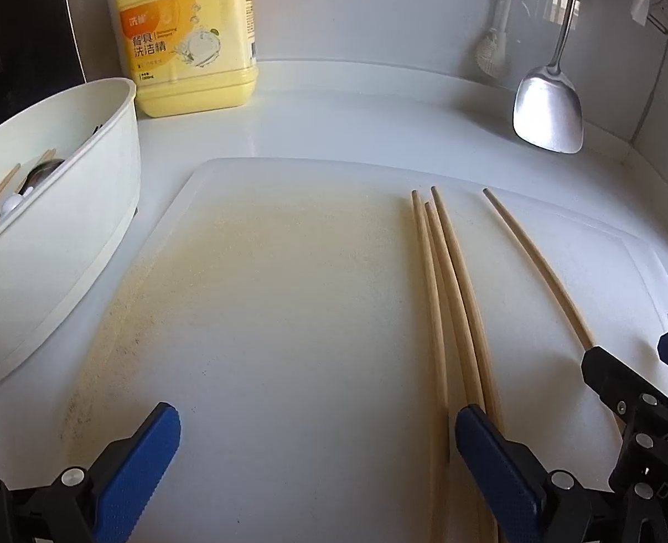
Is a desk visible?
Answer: Yep.
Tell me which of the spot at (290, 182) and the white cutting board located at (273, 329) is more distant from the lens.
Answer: The spot at (290, 182).
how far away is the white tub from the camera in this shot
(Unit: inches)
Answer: 4.2 inches.
